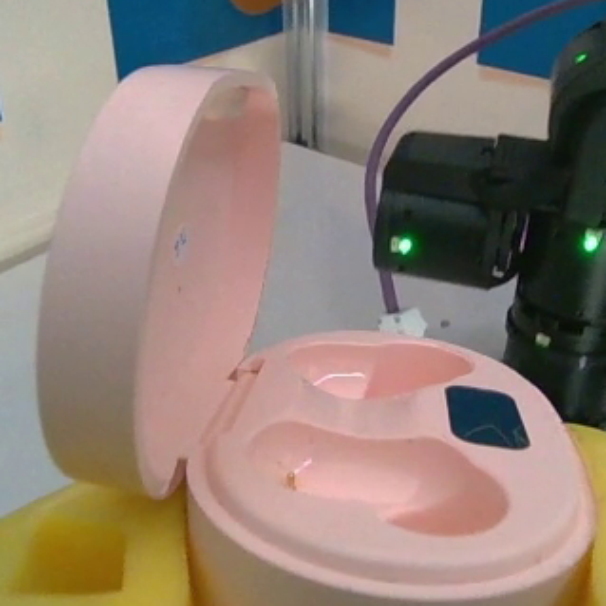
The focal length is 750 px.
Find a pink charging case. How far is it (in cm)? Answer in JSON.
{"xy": [390, 498], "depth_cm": 7.3}
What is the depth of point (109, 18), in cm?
71.0
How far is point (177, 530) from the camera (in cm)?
7.2
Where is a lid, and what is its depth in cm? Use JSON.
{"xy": [137, 331], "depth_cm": 6.3}
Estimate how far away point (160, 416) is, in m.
0.08
